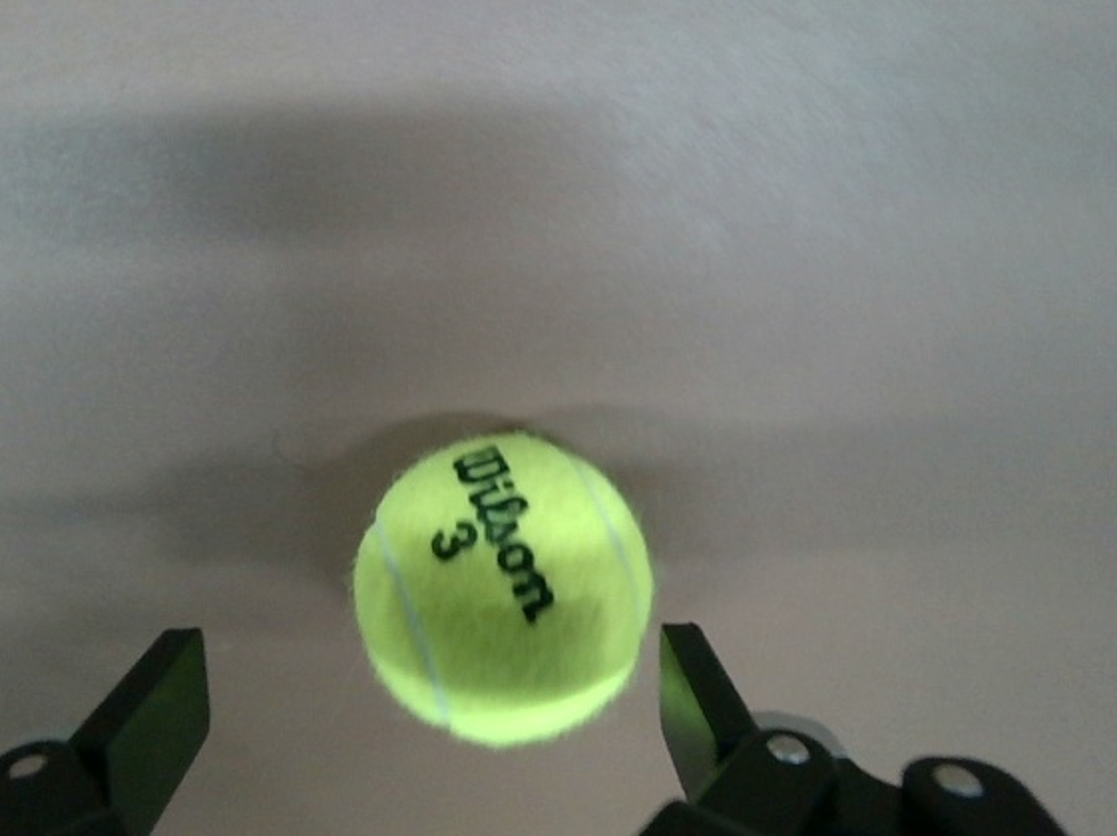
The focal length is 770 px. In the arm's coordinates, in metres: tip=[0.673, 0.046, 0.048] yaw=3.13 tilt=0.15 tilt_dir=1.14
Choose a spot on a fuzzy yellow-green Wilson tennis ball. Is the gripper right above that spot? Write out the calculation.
Fuzzy yellow-green Wilson tennis ball: at (504, 572)
Spot straight below the gripper: (433, 641)
Gap right in the image ≈ 0.016 m
Gap up in the image ≈ 0.020 m
Image right, in the arm's axes = (cos(yaw), sin(yaw)) = (cos(3.13), sin(3.13)) = (-1.000, 0.012)
Image up, in the arm's axes = (-sin(yaw), cos(yaw)) = (-0.012, -1.000)
Move = gap right · image right + gap up · image up = 0.016 · (-1.000, 0.012) + 0.020 · (-0.012, -1.000) = (-0.016, -0.020) m
New position = tip + move = (0.673, 0.046) + (-0.016, -0.020) = (0.657, 0.026) m
Length of the move = √((-0.016)² + (-0.020)²) = 0.026 m
Lined up (within 0.02 m)? 0.026 ≥ 0.02, so no
